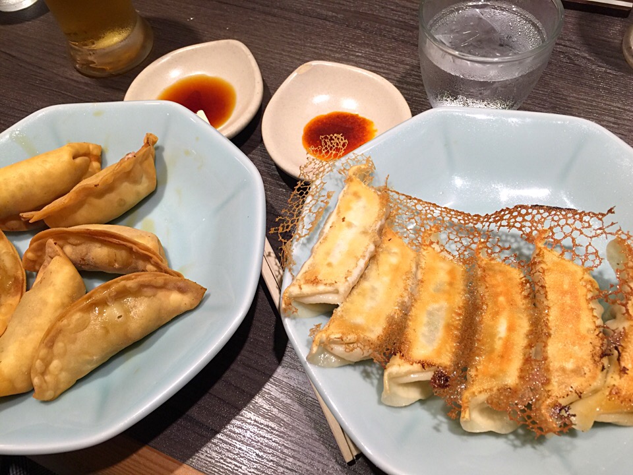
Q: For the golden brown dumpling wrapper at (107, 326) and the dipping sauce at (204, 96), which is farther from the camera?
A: The dipping sauce, I'd say.
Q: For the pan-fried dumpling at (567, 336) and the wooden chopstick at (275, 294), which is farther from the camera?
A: The wooden chopstick, I'd say.
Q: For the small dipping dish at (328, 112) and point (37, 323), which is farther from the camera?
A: The small dipping dish at (328, 112), I'd say.
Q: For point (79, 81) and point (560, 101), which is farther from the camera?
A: Point (79, 81), I'd say.
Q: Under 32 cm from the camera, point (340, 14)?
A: no
